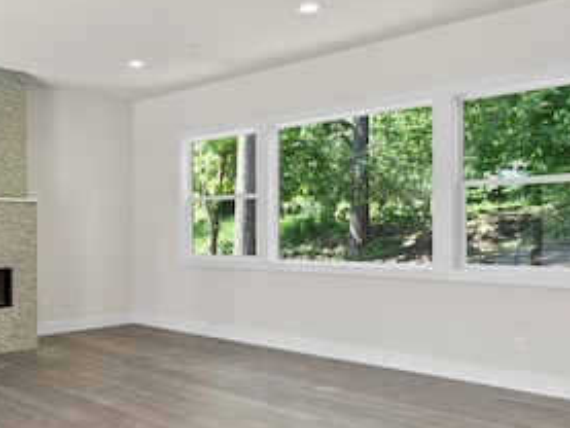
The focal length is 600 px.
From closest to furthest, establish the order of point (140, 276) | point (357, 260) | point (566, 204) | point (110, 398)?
point (110, 398)
point (566, 204)
point (357, 260)
point (140, 276)

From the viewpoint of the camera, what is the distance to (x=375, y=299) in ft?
17.7

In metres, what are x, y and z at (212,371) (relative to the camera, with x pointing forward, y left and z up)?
(4.88, 0.61, -1.30)

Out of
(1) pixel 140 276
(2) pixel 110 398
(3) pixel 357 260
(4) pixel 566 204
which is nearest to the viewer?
(2) pixel 110 398

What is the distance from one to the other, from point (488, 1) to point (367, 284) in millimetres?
2382

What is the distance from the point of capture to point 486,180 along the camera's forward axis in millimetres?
5024

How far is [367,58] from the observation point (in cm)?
552

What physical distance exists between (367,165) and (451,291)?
4.54 feet

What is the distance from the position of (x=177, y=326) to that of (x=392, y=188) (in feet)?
9.62

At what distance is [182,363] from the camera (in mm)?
5134

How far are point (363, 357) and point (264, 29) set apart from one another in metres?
2.90

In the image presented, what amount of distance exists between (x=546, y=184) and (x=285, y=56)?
8.03 feet

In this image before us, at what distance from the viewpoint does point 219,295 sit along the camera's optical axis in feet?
21.4

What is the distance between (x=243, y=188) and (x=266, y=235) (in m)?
0.67

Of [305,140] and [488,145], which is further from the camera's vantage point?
[305,140]

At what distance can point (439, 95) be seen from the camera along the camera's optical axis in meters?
5.12

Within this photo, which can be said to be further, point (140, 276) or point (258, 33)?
point (140, 276)

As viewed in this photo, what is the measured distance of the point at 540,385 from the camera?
4609mm

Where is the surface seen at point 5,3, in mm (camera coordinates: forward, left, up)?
(3954, 1960, 1483)

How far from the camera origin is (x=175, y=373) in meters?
4.75

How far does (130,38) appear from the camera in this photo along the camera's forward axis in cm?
492

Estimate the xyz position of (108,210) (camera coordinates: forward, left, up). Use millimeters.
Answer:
(7119, 2193, 38)
